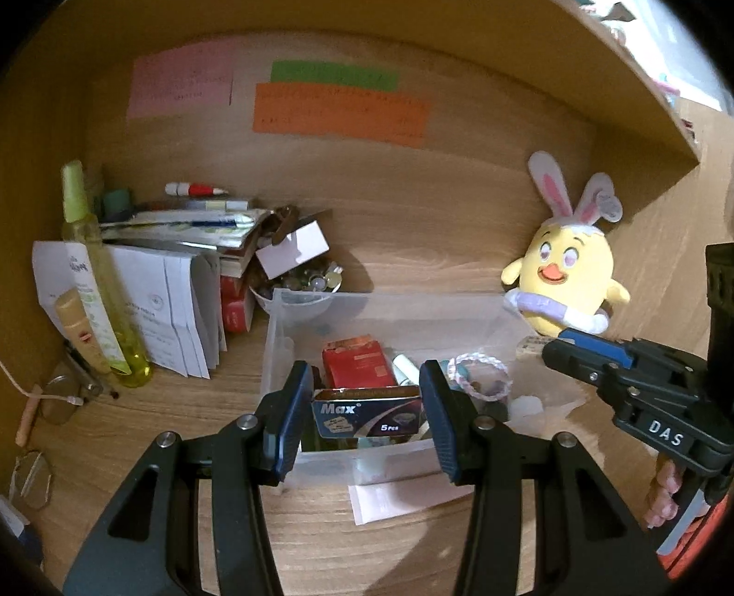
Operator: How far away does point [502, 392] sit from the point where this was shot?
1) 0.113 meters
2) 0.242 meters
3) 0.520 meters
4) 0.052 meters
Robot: 2
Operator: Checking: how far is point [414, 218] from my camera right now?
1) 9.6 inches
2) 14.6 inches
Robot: 2
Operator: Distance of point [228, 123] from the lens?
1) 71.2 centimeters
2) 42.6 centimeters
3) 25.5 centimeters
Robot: 3
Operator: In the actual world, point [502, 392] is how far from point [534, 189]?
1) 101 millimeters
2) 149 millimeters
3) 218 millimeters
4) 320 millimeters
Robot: 4
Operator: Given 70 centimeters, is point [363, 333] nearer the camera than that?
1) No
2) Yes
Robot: 2
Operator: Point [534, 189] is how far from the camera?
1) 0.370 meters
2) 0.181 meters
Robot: 1
